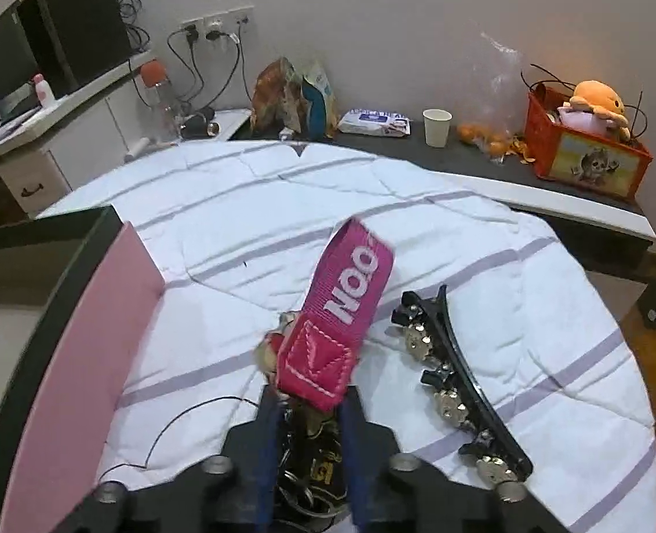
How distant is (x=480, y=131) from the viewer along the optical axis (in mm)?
866

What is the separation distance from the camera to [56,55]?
629 millimetres

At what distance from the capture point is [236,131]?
0.994 m

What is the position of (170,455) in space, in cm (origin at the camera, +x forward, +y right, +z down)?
(12.0, -6.4, 7.6)

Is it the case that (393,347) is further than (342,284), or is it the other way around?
(393,347)

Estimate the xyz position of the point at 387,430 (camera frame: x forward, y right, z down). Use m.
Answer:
(0.092, 0.017, 0.046)

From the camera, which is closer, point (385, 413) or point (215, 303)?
point (385, 413)

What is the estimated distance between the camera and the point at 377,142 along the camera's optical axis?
90.4cm

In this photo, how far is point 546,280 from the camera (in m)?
0.161

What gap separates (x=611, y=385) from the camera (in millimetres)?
118

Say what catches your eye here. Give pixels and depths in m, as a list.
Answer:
- black hair clip [459, 380]: 0.123 m

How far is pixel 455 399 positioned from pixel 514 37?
0.986 metres

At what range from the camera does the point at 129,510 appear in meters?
0.056

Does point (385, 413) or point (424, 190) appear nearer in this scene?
point (385, 413)

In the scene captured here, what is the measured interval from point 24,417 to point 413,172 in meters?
0.254

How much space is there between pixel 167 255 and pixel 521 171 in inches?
33.94

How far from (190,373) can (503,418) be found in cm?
13.5

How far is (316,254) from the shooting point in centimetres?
18.8
